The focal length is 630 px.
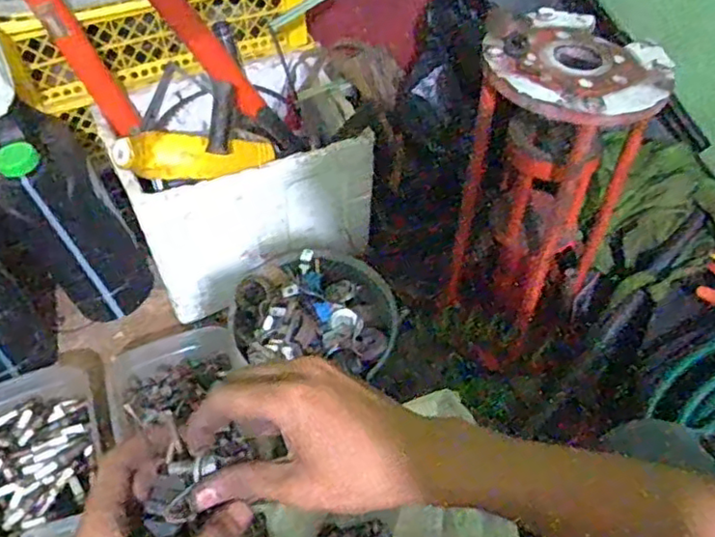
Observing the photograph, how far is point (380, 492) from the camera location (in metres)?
0.32

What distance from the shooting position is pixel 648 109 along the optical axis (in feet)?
2.02

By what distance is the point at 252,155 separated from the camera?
88.0 centimetres

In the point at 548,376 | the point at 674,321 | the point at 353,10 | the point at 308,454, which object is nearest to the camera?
the point at 308,454

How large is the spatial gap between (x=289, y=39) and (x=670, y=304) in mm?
683

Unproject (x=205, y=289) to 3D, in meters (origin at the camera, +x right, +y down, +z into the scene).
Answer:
(-0.223, 0.030, 0.956)

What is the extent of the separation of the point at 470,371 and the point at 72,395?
56.4 centimetres

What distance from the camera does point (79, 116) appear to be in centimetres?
95.5

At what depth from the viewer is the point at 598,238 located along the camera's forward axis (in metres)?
0.89

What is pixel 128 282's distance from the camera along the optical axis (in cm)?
97.1

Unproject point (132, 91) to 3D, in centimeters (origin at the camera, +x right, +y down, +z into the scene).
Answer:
(-32.4, -25.7, 93.4)

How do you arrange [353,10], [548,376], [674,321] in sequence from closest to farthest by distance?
[674,321], [548,376], [353,10]

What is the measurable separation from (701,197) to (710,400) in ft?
0.88

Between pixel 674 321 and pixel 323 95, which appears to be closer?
pixel 674 321

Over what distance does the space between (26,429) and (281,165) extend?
0.47m

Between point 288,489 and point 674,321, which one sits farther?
point 674,321

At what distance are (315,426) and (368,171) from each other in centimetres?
65.6

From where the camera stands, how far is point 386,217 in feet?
3.17

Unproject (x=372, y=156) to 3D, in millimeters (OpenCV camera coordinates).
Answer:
(23, -163, 919)

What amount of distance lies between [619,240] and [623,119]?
30.3cm

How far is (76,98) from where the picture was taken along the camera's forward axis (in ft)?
3.06

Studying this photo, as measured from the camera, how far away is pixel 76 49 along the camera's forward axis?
80.9 centimetres

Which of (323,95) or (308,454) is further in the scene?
(323,95)
